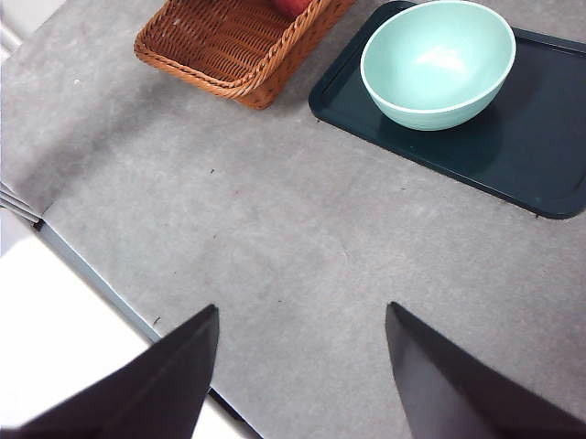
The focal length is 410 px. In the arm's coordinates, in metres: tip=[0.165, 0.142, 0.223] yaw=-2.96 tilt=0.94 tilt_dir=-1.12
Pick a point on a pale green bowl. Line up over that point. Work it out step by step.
Pale green bowl: pixel (438, 59)
Where the gripper would land: (397, 399)
Offset right in the picture ≈ 0.072 m
Offset up in the picture ≈ 0.291 m
Picture right, in the arm's axes = (cos(yaw), sin(yaw)) = (cos(-2.96), sin(-2.96)) = (-0.984, -0.181)
Picture up, in the arm's axes = (-sin(yaw), cos(yaw)) = (0.181, -0.984)
Move = offset right × picture right + offset up × picture up = 0.072 × (-0.984, -0.181) + 0.291 × (0.181, -0.984) = (-0.018, -0.299) m
Goal = tip + move = (0.165, 0.142) + (-0.018, -0.299) = (0.147, -0.157) m
Length of the move = √((-0.018)² + (-0.299)²) = 0.300 m
Lined up already (within 0.02 m)? 0.300 ≥ 0.02, so no
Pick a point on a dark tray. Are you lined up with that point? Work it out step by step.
Dark tray: pixel (519, 151)
Where the gripper would land: (397, 399)
Offset right in the picture ≈ 0.119 m
Offset up in the picture ≈ 0.184 m
Picture right, in the arm's axes = (cos(yaw), sin(yaw)) = (cos(-2.96), sin(-2.96)) = (-0.984, -0.181)
Picture up, in the arm's axes = (-sin(yaw), cos(yaw)) = (0.181, -0.984)
Move = offset right × picture right + offset up × picture up = 0.119 × (-0.984, -0.181) + 0.184 × (0.181, -0.984) = (-0.084, -0.203) m
Goal = tip + move = (0.165, 0.142) + (-0.084, -0.203) = (0.081, -0.061) m
Length of the move = √((-0.084)² + (-0.203)²) = 0.220 m
Lined up (within 0.02 m)? 0.220 ≥ 0.02, so no
